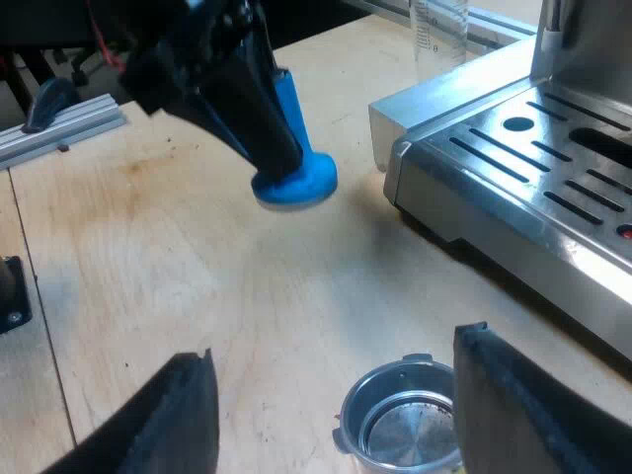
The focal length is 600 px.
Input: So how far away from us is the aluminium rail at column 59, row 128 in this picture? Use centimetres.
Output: 58.0 centimetres
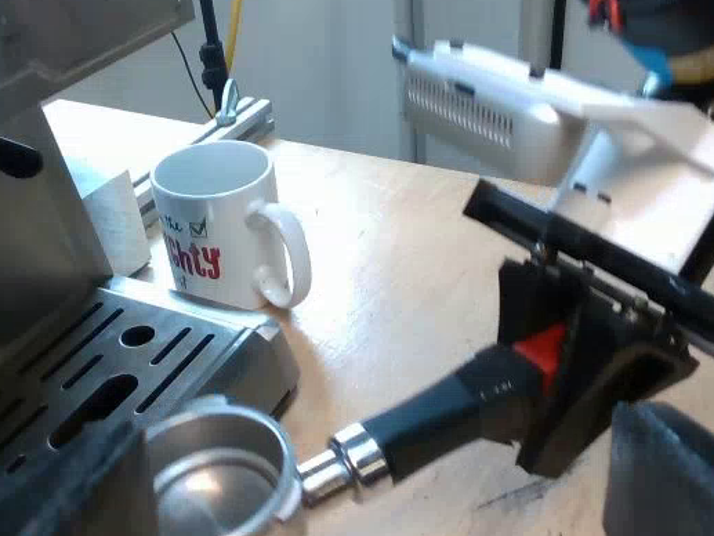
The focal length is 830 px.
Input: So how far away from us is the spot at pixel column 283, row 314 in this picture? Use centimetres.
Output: 57.1 centimetres
